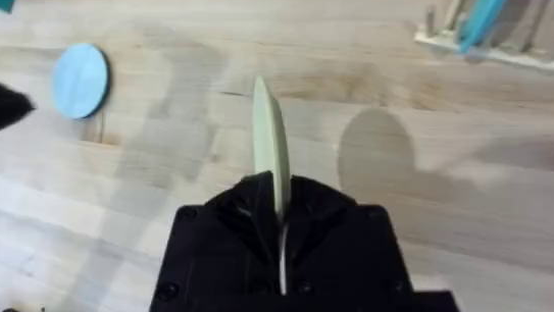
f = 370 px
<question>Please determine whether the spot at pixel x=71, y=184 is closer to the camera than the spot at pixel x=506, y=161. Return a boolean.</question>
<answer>false</answer>
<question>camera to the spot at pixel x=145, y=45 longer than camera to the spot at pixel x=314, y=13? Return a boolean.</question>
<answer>true</answer>
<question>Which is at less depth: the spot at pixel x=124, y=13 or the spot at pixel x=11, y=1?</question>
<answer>The spot at pixel x=124, y=13 sits closer.</answer>
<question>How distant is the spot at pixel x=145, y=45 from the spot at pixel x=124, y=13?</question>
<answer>Around 6.6 cm, point to point.</answer>
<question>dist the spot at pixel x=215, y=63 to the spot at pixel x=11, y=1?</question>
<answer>It's about 44.6 cm.</answer>
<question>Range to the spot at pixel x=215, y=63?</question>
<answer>The spot at pixel x=215, y=63 sits about 48.1 cm away.</answer>
